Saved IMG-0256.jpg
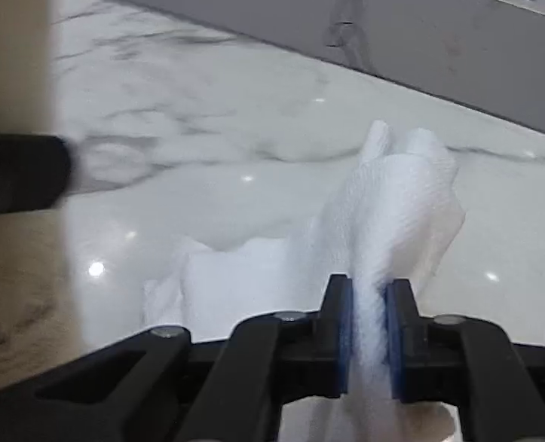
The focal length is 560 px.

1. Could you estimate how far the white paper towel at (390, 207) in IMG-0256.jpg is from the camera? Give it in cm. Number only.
14.7
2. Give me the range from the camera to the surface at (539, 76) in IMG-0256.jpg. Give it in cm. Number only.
128.6
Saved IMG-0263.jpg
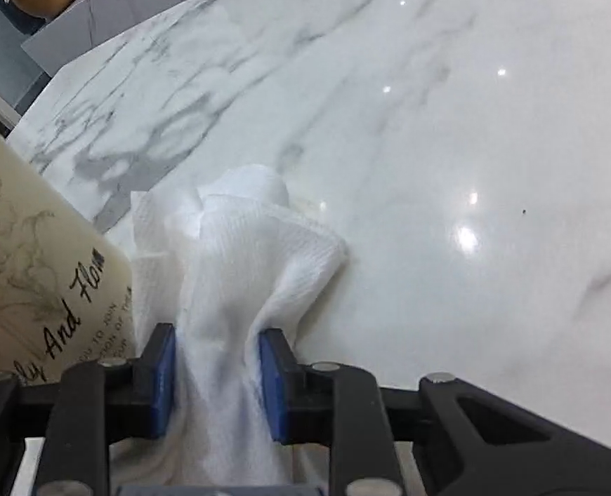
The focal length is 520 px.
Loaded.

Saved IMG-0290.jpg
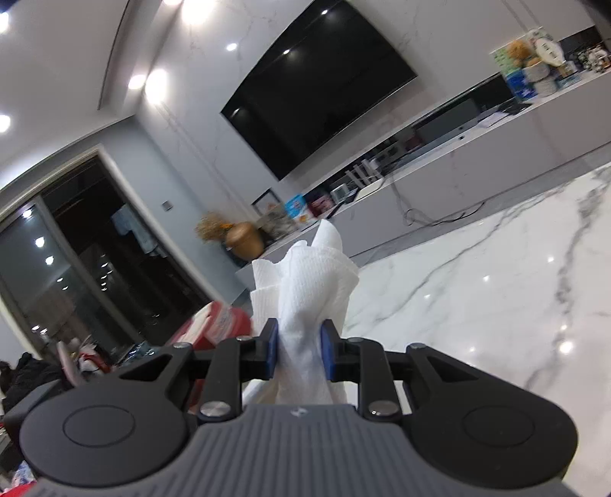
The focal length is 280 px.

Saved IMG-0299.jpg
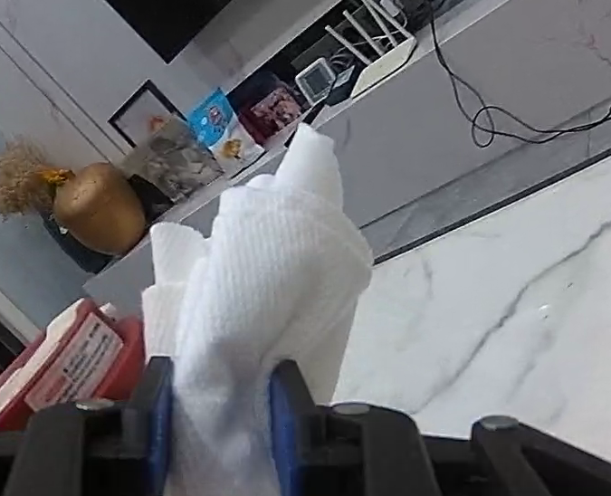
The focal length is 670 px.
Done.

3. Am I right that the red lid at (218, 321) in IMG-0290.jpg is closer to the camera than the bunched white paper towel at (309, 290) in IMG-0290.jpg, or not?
nope
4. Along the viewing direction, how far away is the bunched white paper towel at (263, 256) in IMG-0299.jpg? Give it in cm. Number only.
14.4
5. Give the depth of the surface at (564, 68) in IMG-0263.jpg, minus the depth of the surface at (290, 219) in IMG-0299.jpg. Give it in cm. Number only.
5.4
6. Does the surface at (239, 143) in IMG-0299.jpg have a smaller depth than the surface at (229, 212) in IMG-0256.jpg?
nope
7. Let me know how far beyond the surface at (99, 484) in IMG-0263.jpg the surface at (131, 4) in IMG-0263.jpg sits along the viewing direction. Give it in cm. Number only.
177.0
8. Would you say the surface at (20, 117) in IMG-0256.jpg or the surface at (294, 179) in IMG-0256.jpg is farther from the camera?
surface at (294, 179) in IMG-0256.jpg
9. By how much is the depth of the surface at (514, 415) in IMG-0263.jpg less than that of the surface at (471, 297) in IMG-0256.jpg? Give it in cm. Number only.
17.0
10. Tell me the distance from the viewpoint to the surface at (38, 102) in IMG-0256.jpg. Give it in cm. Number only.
14.8
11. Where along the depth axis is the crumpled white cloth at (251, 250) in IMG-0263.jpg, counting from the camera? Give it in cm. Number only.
15.4
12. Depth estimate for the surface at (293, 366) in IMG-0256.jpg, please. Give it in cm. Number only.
9.2
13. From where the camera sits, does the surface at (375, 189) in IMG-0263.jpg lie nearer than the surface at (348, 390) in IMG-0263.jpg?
nope
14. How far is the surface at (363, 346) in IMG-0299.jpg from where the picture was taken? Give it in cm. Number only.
49.3
